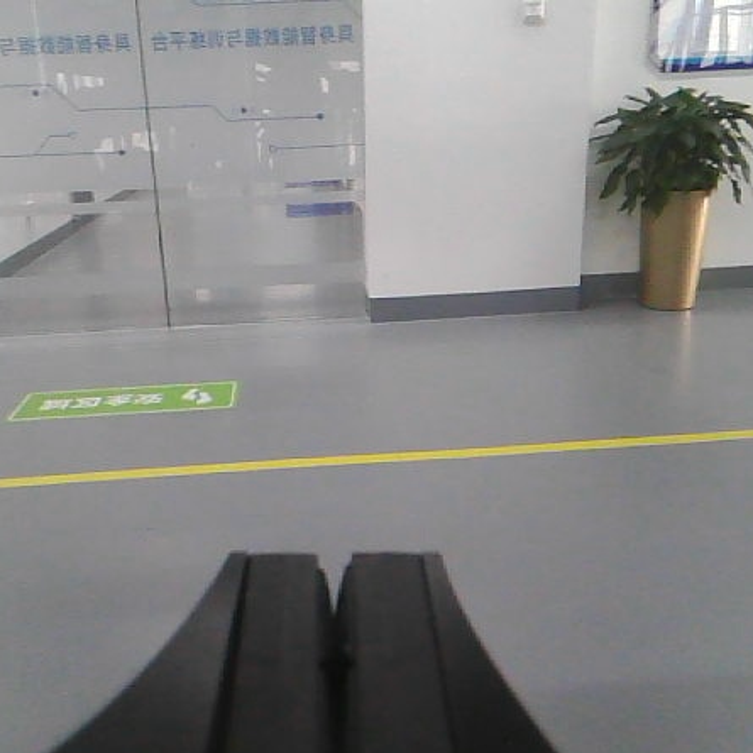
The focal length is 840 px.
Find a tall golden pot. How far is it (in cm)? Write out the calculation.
Location: (670, 252)
Edge pixels: (662, 308), (677, 194)
Span in pixels = √((677 − 662)² + (308 − 194)²) = 115 px
Actual span ≈ 48.9 cm
Distance from the camera = focal length × actual span / span in pixels = 840 × 48.9 / 115 = 357.2 cm
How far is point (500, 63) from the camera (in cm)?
339.5
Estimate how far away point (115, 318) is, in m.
3.655
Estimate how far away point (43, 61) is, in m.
3.340
